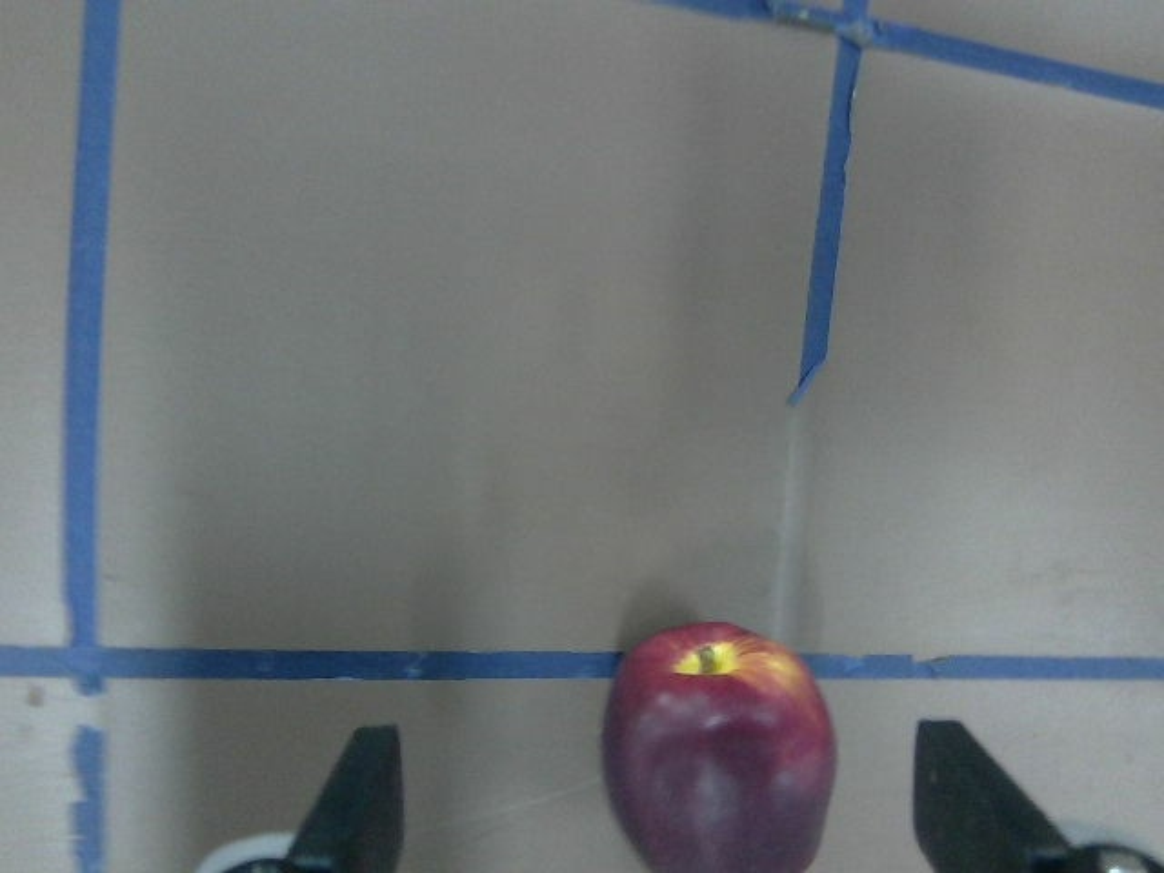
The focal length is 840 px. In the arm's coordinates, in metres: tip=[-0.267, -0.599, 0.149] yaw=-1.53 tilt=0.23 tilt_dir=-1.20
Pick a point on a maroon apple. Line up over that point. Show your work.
Maroon apple: at (717, 732)
Going straight down, the gripper lands at: (541, 588)
Offset right in the image ≈ 0.045 m
Offset up in the image ≈ -0.034 m
Image right, in the arm's axes = (cos(yaw), sin(yaw)) = (cos(-1.53), sin(-1.53)) = (0.041, -0.999)
Image up, in the arm's axes = (-sin(yaw), cos(yaw)) = (0.999, 0.041)
Move = offset right · image right + offset up · image up = 0.045 · (0.041, -0.999) + (-0.034) · (0.999, 0.041) = (-0.032, -0.046) m
Goal = tip + move = (-0.267, -0.599) + (-0.032, -0.046) = (-0.299, -0.645) m
Distance to move = √((-0.032)² + (-0.046)²) = 0.056 m
Lined up before moving (within 0.02 m)? 0.056 ≥ 0.02, so no
